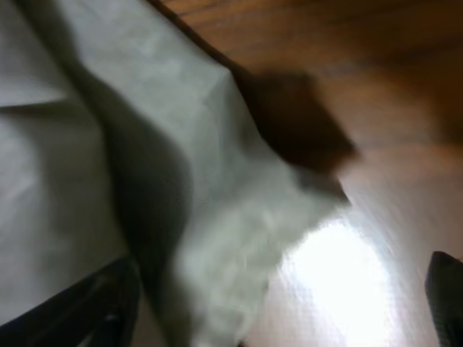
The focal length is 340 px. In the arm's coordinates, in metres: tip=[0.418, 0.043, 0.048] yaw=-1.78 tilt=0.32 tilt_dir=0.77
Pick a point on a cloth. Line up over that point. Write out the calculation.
Cloth: at (211, 204)
Where the gripper would land: (315, 206)
Error right in the picture ≈ -0.046 m
Error up in the picture ≈ -0.002 m
Picture right, in the arm's axes = (cos(yaw), sin(yaw)) = (cos(-1.78), sin(-1.78)) = (-0.208, -0.978)
Picture up, in the arm's axes = (-sin(yaw), cos(yaw)) = (0.978, -0.208)
Move = error right × picture right + error up × picture up = -0.046 × (-0.208, -0.978) + (-0.002) × (0.978, -0.208) = (0.008, 0.045) m
Target = tip + move = (0.418, 0.043) + (0.008, 0.045) = (0.426, 0.088) m
Length of the move = √(0.008² + 0.045²) = 0.046 m
Lined up already (within 0.02 m)? 0.046 ≥ 0.02, so no
